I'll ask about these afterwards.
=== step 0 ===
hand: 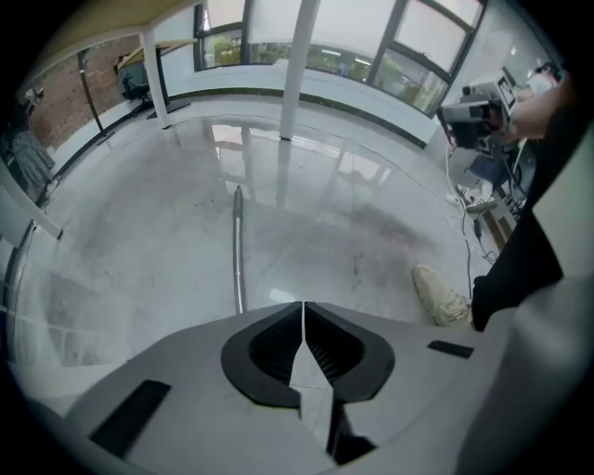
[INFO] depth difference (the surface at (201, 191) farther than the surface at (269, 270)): 0.062 metres
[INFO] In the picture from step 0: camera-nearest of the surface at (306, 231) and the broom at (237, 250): the broom at (237, 250)
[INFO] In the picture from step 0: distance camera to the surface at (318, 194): 0.387 metres
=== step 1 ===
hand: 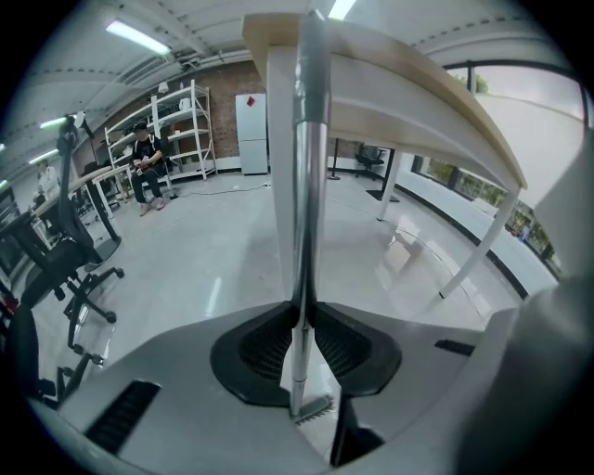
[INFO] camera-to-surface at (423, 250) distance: 0.865 metres
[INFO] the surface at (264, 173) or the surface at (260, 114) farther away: the surface at (264, 173)
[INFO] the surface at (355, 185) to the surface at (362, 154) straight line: 1.022 metres
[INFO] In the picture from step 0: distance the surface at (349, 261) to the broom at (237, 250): 0.237 metres
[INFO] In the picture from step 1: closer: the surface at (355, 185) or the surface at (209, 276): the surface at (209, 276)
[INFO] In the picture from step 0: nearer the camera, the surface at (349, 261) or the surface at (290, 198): the surface at (349, 261)
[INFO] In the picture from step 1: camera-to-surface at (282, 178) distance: 0.148 metres
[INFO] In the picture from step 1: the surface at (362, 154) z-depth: 2.502 metres
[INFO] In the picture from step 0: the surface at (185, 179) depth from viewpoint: 0.333 metres
